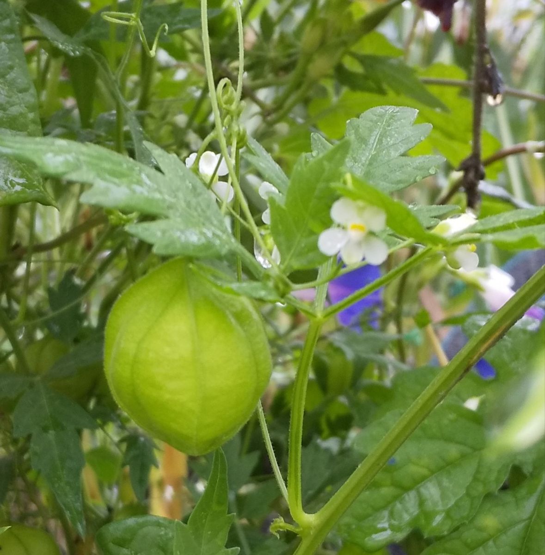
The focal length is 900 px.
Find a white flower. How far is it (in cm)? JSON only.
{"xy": [354, 233], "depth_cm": 13.0}
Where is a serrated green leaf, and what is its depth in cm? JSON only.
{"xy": [425, 468], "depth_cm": 19.6}
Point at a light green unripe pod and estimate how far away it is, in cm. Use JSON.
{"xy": [186, 358], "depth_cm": 13.5}
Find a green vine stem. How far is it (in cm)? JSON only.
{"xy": [301, 407], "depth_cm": 14.9}
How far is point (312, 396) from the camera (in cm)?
31.3
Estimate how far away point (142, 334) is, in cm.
13.7
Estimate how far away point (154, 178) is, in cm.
12.9
